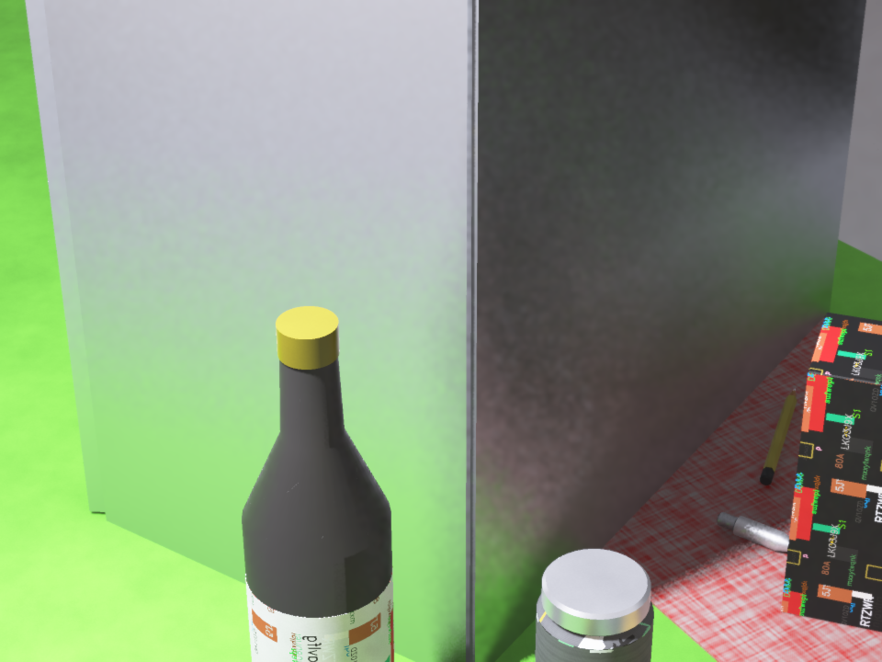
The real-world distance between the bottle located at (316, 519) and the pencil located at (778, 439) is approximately forty-nine centimetres.
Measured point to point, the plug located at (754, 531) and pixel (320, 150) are forty-two centimetres apart.
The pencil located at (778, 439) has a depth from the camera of one hundred thirty-six centimetres.
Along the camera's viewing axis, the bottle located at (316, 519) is ninety-seven centimetres out.
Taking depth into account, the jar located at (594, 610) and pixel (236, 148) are thirty-one centimetres apart.
